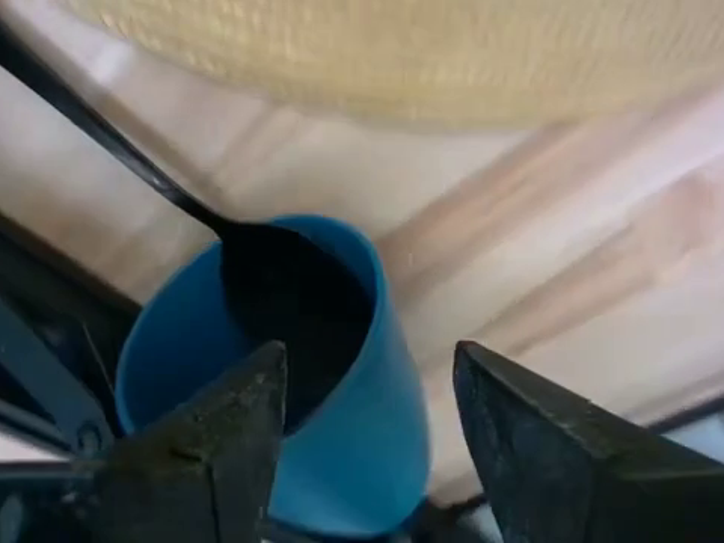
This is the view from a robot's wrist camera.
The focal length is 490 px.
[request] How close are the fingertips to the spoon seen at (x=297, y=300), distance-wise?
(A) 78 mm
(B) 52 mm
[reply] (B)
